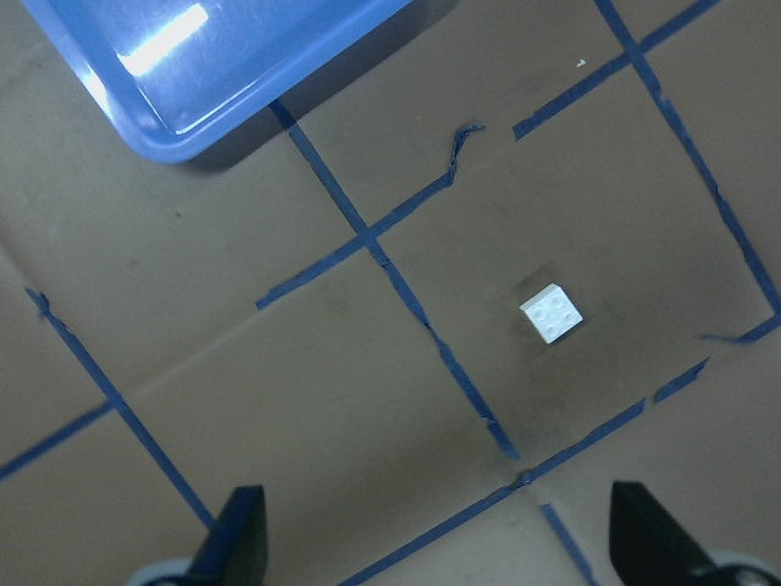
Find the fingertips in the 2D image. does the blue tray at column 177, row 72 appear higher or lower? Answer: Higher.
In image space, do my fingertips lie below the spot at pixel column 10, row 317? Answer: Yes.
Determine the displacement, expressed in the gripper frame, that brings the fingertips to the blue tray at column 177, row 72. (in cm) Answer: Left by 17.3 centimetres, up by 19.7 centimetres, forward by 27.8 centimetres.
